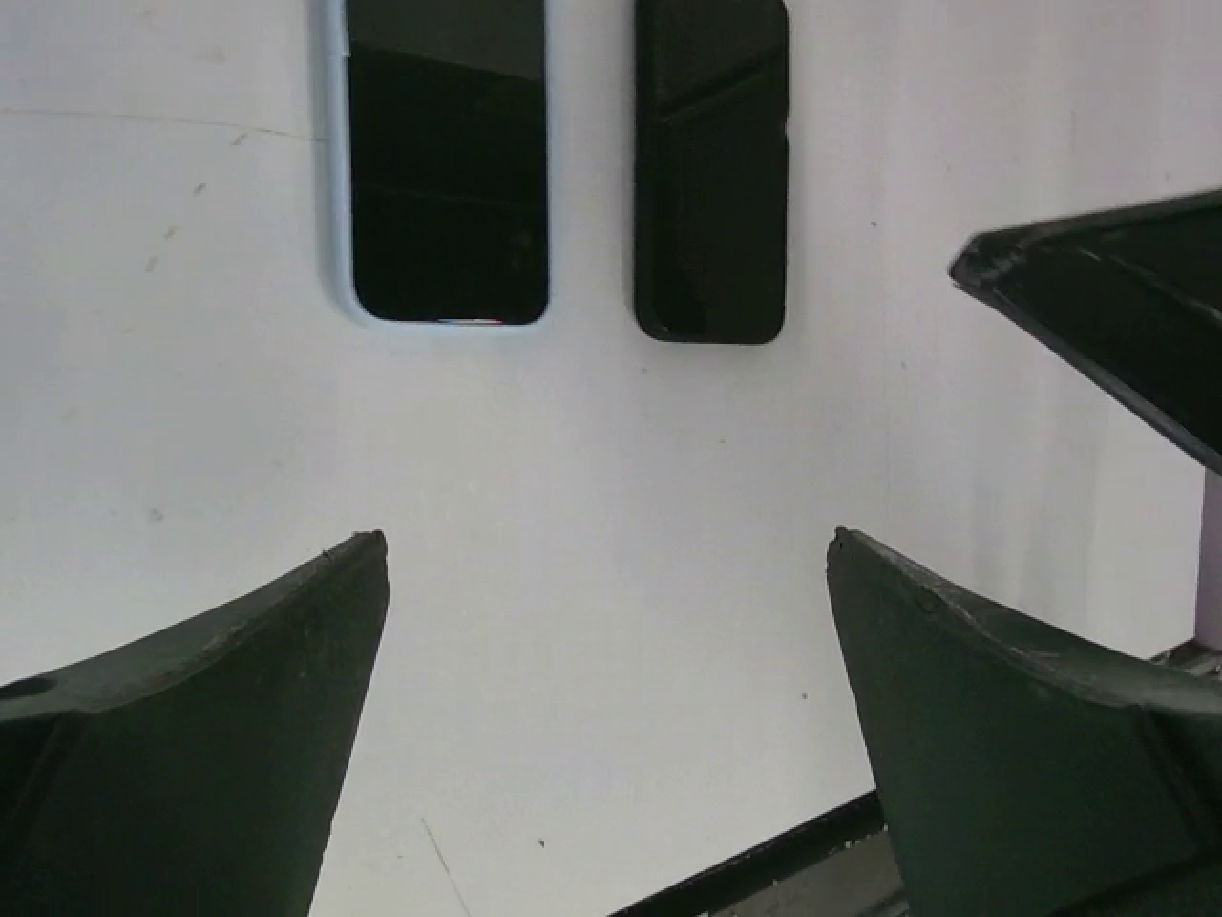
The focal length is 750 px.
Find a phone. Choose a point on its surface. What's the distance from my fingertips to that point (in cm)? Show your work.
Where the fingertips would meet: pixel (608, 553), depth ≈ 14.9 cm
Phone: pixel (440, 81), depth ≈ 24.0 cm
Ahead = object depth - fingertip depth = 24.0 - 14.9 = 9.1 cm
Right of the fingertips ≈ -5.6 cm
Down from the fingertips ≈ -14.2 cm
Distance = sqrt(ahead^2 + right^2 + down^2) = sqrt(9.1^2 + (-5.6)^2 + (-14.2)^2) = 17.8 cm
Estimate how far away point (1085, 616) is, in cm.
53.8
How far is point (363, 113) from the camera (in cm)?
22.8
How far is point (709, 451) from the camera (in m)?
0.331
